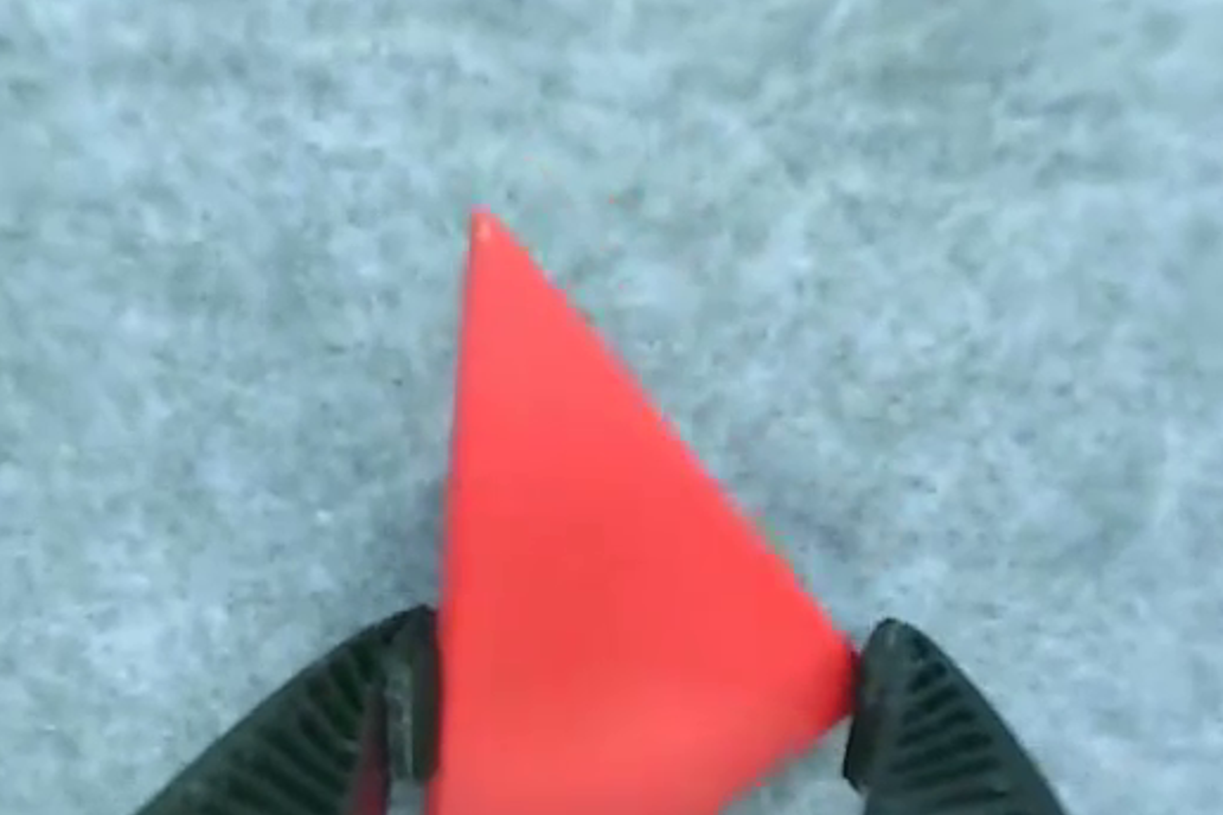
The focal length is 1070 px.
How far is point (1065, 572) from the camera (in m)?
0.121
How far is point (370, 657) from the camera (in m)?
0.109
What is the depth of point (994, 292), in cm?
11.1
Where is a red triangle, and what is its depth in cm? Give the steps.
Pixel: (641, 659)
Opposite edges: (442, 611), (843, 641)
Size in the image = sqrt((843 - 442)^2 + (641 - 611)^2) = 402 px
Real size: about 4.3 cm
Distance from the camera = focal length * real size / size in the image = 1070 * 4.3 / 402 = 11.4 cm
